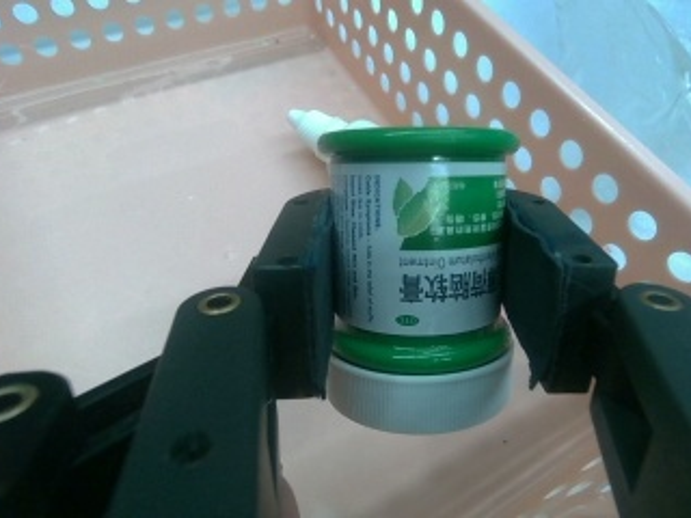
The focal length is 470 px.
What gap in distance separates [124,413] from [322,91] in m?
0.211

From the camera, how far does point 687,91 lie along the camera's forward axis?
0.253 meters

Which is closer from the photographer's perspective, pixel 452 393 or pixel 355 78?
pixel 452 393

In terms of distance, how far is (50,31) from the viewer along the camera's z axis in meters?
0.230

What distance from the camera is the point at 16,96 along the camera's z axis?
24.1 centimetres

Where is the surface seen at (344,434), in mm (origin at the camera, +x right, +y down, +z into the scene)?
(0, 60, 160)

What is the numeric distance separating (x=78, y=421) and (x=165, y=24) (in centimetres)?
23.4

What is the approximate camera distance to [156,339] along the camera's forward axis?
17.9 cm

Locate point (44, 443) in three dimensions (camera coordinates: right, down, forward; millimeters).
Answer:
(-34, 21, 57)

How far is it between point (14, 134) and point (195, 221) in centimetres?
10.1

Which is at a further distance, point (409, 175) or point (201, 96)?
point (201, 96)

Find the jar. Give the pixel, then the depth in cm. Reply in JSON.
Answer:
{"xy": [419, 253], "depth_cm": 8.9}

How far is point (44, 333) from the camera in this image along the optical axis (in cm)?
17.9

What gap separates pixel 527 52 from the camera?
139 millimetres

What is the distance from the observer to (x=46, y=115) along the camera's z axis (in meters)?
0.239

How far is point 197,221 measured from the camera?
0.208 m

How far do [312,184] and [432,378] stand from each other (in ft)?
0.473

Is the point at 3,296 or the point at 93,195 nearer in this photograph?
the point at 3,296

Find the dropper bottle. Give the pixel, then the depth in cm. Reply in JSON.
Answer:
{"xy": [309, 124], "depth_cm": 20.7}
